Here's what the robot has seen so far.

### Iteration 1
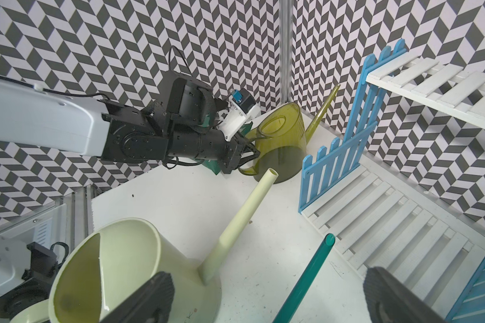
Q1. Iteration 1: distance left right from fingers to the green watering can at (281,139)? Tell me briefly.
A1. 0.067 meters right, approximately.


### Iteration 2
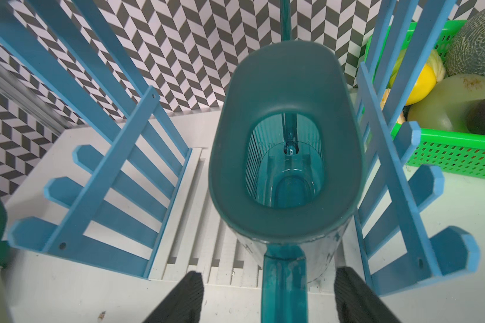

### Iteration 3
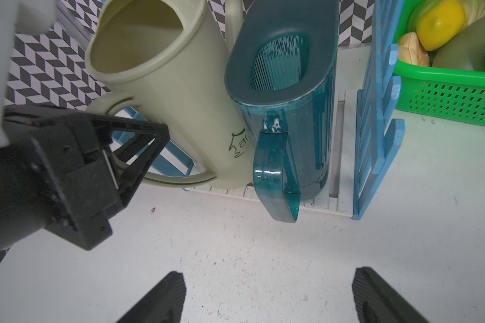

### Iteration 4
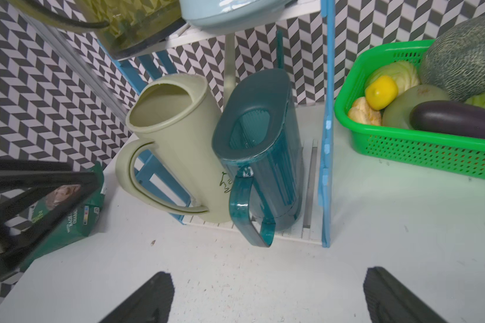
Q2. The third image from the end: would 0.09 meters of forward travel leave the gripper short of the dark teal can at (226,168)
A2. no

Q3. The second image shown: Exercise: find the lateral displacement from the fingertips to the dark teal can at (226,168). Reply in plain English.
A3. 0.019 meters left to line up with the dark teal can at (226,168).

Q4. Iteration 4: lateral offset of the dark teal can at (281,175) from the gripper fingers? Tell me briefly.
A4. 0.033 meters right, more or less.

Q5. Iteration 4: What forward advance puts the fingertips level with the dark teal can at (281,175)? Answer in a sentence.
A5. I'd say 0.148 meters.

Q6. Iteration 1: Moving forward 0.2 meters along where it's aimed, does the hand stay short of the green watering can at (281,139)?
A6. yes

